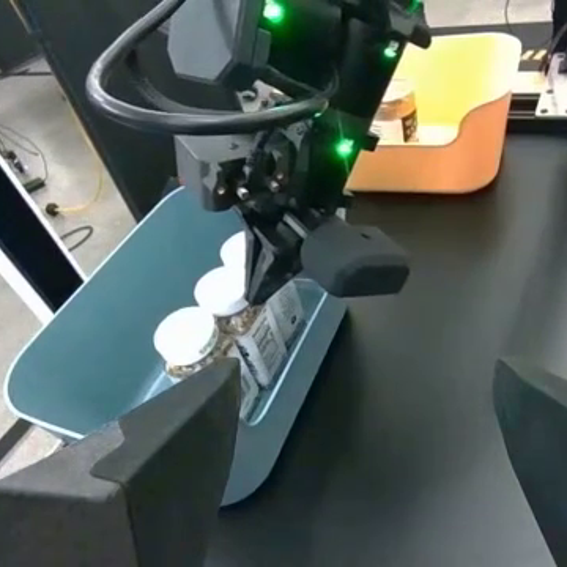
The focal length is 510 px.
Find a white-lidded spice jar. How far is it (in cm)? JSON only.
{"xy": [246, 322], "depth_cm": 40.0}
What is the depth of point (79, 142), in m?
3.292
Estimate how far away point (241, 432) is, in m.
0.325
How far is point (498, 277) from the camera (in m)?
0.495
